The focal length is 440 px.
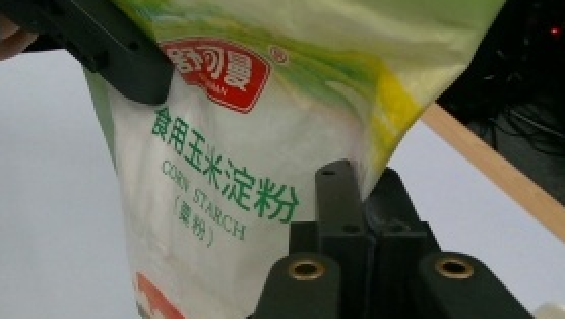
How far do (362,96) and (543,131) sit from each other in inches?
74.51

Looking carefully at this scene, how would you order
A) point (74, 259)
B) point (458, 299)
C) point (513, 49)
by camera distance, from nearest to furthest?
point (458, 299) < point (74, 259) < point (513, 49)

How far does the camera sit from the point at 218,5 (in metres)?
0.096

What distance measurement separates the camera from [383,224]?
0.259 feet

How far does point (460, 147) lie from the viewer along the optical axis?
19.32 inches

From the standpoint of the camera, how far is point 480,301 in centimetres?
5.8

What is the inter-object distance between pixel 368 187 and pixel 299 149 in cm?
2.1

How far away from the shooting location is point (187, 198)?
0.441 ft

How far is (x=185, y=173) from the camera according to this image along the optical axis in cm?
13.3

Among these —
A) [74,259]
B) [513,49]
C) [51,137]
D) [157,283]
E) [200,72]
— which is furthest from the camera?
[513,49]

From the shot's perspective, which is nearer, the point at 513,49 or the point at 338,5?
the point at 338,5

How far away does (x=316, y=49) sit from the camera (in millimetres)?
92

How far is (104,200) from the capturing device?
36.2 centimetres

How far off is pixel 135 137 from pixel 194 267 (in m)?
0.047

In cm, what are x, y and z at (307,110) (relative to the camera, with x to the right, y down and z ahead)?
(0.6, -1.1, 10.0)

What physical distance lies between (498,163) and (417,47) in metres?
0.464

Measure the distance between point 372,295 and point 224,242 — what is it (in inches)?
2.34

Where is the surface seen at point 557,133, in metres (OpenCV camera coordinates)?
(1.097, -0.106, 1.675)

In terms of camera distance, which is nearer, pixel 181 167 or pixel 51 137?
pixel 181 167

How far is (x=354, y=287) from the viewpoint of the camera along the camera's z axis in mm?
74

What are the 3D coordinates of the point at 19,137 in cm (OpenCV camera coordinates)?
(-22.7, -1.9, 40.0)
